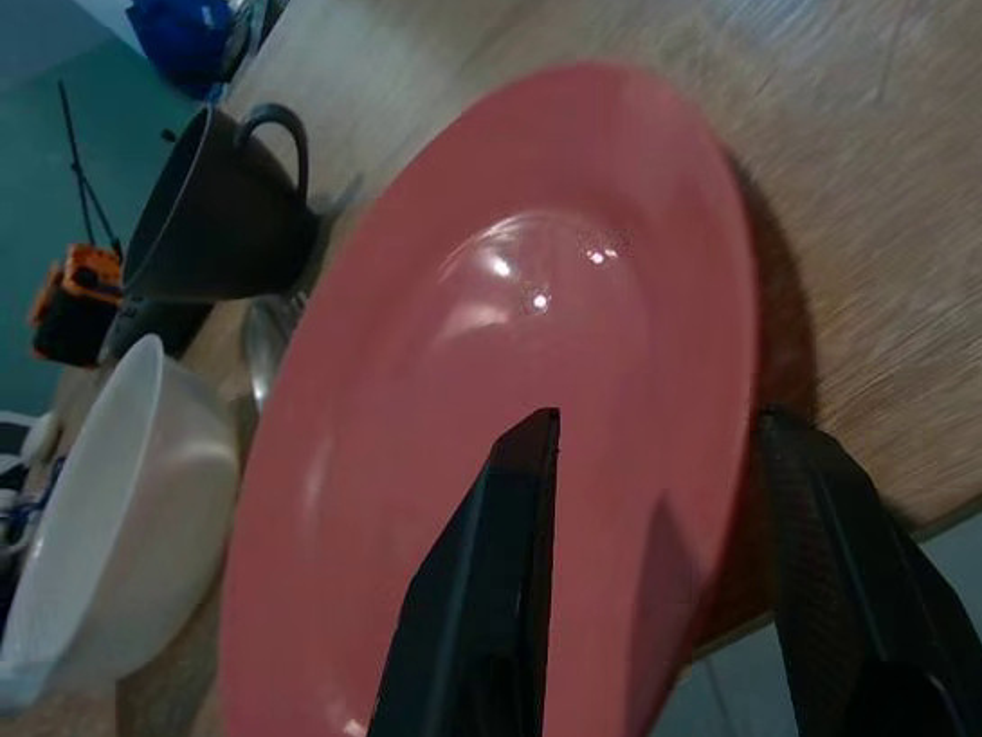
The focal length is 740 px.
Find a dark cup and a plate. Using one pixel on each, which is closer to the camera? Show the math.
Dark cup: at (226, 227), depth ≈ 32.2 cm
Plate: at (554, 258), depth ≈ 19.5 cm
Depths: 19.5 < 32.2
Closer to the camera: plate
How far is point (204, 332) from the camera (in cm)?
46.3
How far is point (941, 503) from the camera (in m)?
0.101
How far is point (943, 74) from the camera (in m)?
0.127
